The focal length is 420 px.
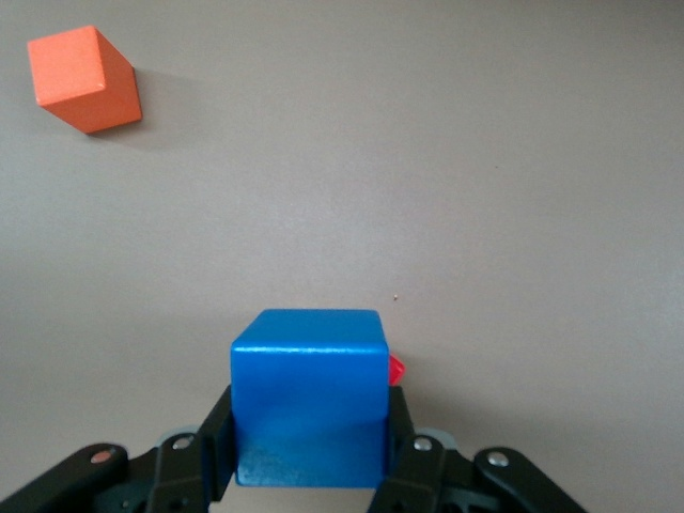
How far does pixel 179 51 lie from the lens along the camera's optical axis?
13.28 inches

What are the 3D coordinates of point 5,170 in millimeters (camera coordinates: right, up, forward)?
(-275, 71, 333)

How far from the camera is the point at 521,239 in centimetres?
30.3

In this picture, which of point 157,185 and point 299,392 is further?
point 157,185

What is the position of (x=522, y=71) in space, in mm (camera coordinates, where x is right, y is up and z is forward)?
(138, 146, 320)

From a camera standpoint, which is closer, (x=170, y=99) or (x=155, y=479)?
(x=155, y=479)

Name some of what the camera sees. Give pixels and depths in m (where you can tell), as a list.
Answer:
- blue block (309, 398): 0.127 m
- red block (395, 369)

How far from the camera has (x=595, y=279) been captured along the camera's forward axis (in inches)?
11.69

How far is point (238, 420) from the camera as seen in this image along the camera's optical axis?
129mm

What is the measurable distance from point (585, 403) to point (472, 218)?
0.496ft

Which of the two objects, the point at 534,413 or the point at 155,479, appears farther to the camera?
the point at 534,413

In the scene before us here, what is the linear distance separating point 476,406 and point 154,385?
234mm

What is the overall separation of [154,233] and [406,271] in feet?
0.642

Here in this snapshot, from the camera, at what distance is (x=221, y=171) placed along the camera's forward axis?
0.322 meters

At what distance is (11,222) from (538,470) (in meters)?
0.395

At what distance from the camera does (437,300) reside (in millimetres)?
301

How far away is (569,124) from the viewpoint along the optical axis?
0.312 metres

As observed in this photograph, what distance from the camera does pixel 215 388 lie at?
302 mm
